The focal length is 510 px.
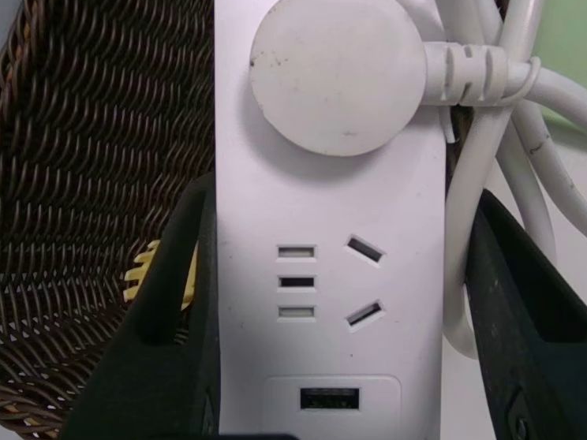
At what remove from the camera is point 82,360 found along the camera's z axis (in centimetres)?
26.1

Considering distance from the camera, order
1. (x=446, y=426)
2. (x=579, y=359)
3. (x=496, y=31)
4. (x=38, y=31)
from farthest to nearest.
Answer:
(x=446, y=426) → (x=38, y=31) → (x=496, y=31) → (x=579, y=359)

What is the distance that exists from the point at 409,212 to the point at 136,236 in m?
0.233

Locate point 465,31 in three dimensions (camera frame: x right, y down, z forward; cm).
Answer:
(3.6, -3.9, 10.4)

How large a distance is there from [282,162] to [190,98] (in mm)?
211

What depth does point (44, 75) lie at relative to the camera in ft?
0.747

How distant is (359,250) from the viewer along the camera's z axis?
11.5cm

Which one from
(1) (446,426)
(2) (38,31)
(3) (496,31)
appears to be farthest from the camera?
(1) (446,426)

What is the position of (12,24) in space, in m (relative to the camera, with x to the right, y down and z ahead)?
(-0.122, -0.085, 0.219)

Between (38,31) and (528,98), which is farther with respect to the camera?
(38,31)

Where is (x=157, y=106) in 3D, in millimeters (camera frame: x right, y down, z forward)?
(-77, -65, 288)

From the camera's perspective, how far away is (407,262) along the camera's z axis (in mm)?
114

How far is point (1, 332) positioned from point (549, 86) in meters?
0.253

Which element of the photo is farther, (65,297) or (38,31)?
(65,297)

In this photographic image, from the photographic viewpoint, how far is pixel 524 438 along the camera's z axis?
0.281 ft

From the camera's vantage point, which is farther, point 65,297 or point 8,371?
point 65,297

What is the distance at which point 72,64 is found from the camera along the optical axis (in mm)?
236

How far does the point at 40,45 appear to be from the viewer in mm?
219

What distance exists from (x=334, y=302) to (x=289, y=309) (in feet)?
0.034

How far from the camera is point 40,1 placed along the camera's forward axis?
0.214 metres

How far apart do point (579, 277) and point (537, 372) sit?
0.612 feet

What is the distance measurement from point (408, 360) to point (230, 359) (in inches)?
1.60

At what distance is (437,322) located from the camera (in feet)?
0.381
